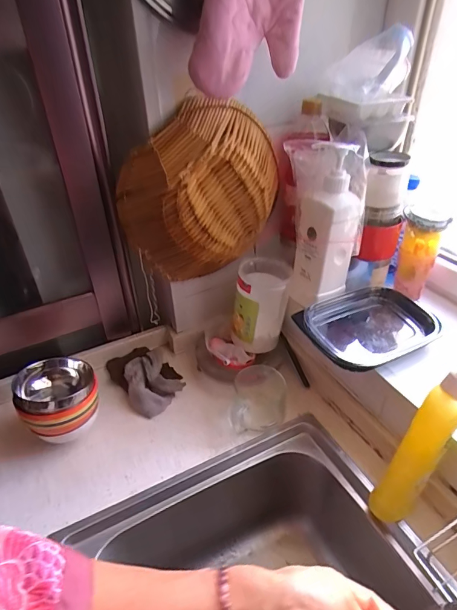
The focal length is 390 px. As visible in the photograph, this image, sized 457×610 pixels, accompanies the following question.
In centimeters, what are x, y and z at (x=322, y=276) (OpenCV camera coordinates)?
(16.6, -5.0, 69.0)

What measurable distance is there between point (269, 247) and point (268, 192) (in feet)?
0.576

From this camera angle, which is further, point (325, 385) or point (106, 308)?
point (106, 308)

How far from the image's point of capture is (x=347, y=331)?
72.2cm

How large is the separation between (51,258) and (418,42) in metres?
0.852

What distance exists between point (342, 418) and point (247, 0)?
2.160 ft

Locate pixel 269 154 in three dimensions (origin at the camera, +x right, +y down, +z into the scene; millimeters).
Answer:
(73, -267, 693)

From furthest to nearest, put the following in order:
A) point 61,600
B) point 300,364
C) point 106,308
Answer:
point 106,308 > point 300,364 > point 61,600

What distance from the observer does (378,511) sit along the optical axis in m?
0.540

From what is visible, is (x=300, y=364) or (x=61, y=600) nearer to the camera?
(x=61, y=600)

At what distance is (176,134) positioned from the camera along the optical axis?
596mm

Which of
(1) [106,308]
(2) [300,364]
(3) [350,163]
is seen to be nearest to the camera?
(3) [350,163]

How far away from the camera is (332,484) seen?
0.655 metres

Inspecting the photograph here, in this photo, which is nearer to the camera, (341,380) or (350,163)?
(350,163)

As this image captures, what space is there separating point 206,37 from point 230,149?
0.495 ft

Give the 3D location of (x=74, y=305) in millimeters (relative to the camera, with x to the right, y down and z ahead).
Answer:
(-290, 1, 733)

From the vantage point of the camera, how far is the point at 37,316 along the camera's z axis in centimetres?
71.6

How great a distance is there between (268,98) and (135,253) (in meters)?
0.413

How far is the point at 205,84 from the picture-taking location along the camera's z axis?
0.564 m

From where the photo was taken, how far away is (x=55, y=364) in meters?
0.663

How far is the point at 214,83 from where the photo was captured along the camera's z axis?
53.6cm

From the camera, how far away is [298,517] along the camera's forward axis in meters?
0.672

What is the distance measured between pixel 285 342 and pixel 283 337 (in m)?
0.011
